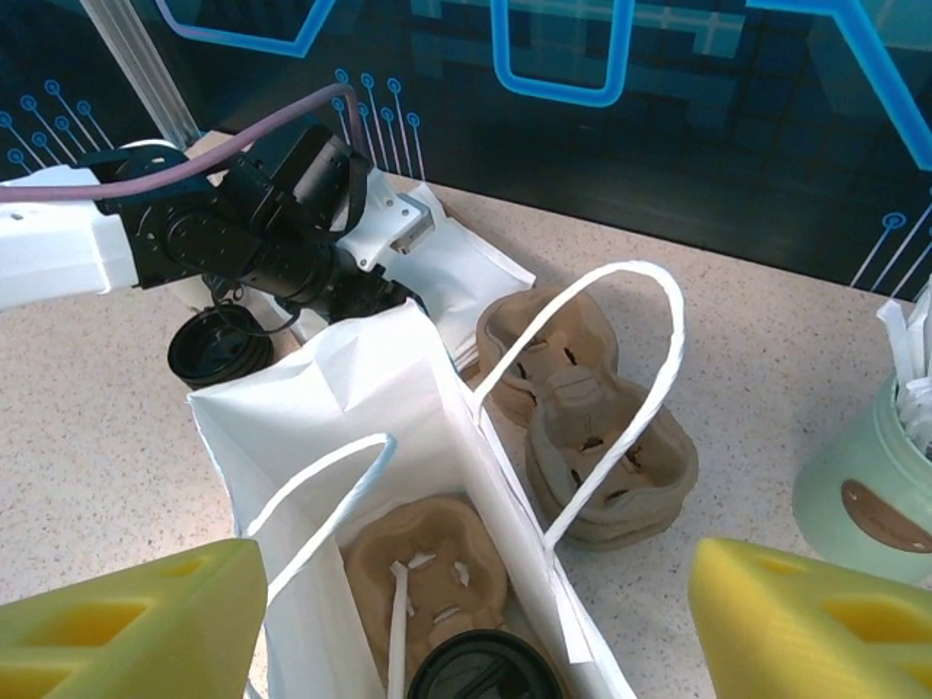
Taking the point where the gripper's fingers meet when closed as the origin, give the x, y, z location of the brown pulp carrier in inches along the camera axes, x right, y down, z forward.
=> -1.2, 5.1, 14.2
Describe the takeout coffee's position with the gripper's fingertips as the reference point: three values x, y, z in inches, camera axes x right, y down, z forward.
=> 0.4, 5.7, 8.9
